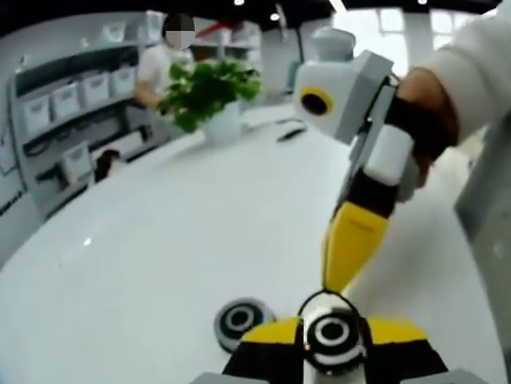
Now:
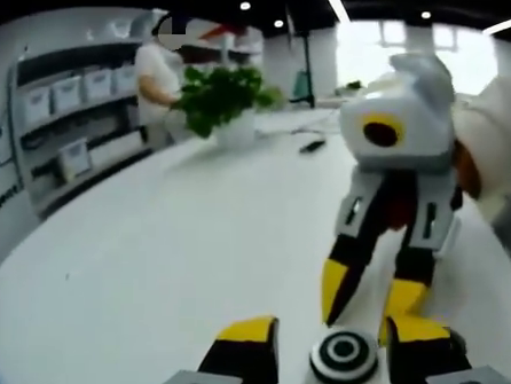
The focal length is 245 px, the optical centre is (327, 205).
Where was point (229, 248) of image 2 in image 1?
[190, 229]
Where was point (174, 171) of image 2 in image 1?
[164, 166]
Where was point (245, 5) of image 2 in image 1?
[239, 0]
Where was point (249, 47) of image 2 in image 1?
[246, 42]
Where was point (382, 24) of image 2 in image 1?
[379, 12]
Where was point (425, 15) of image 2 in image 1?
[422, 1]
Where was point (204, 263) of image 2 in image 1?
[167, 243]
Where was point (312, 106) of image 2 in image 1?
hidden
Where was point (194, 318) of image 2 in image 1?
[149, 288]
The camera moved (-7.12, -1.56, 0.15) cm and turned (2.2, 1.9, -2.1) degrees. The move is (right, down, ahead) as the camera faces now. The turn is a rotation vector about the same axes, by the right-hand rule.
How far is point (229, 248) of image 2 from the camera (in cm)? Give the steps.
Same point in image 1: (190, 229)
Lens distortion: too large to triangulate
Estimated depth ≈ 27.0 cm
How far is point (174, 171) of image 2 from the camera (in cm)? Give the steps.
Same point in image 1: (164, 166)
Lens distortion: too large to triangulate
Estimated depth ≈ 60.9 cm
